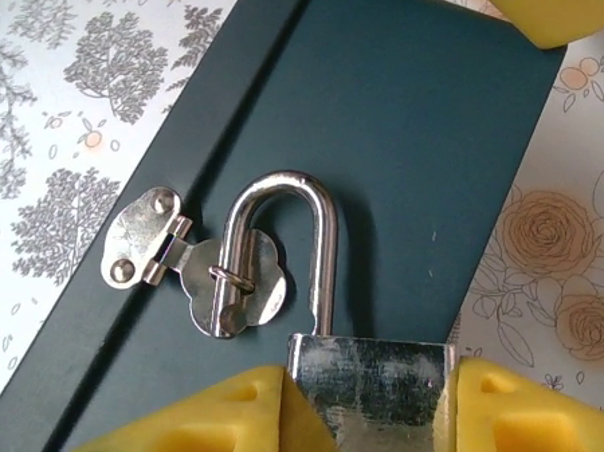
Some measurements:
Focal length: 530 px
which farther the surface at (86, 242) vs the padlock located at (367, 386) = surface at (86, 242)
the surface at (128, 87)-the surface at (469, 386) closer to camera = surface at (469, 386)
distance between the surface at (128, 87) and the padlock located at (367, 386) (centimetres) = 25
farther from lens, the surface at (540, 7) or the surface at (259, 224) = surface at (259, 224)
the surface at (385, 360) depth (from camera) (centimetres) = 8
